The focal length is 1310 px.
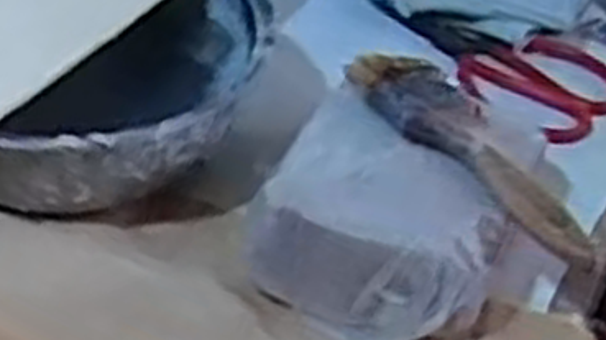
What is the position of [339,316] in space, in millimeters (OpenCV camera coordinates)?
(17, 69, 620)

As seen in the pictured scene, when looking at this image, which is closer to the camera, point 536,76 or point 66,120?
point 66,120

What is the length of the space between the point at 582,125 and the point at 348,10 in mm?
180

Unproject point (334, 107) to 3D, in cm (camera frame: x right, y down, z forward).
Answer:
(1.6, -3.3, 69.1)

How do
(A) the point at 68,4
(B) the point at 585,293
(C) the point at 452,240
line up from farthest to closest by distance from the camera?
(A) the point at 68,4 → (B) the point at 585,293 → (C) the point at 452,240

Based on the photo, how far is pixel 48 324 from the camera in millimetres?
614

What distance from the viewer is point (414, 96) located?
0.660 meters

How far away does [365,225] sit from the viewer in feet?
1.980

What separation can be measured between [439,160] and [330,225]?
2.94 inches

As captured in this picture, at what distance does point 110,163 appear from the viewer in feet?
2.094

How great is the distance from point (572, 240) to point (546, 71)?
239 millimetres

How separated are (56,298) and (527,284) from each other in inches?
9.08

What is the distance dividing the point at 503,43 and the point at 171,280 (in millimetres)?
289

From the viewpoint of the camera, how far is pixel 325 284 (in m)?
0.616

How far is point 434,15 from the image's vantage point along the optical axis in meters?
0.836

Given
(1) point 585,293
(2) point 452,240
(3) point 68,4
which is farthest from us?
(3) point 68,4

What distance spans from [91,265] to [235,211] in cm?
8.9

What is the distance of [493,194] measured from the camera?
622 mm

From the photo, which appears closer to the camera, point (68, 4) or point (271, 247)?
point (271, 247)

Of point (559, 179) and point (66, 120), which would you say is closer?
point (66, 120)

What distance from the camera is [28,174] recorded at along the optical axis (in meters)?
0.642

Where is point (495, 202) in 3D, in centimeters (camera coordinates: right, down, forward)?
(9.0, 1.5, 61.6)

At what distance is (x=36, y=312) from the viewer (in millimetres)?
624
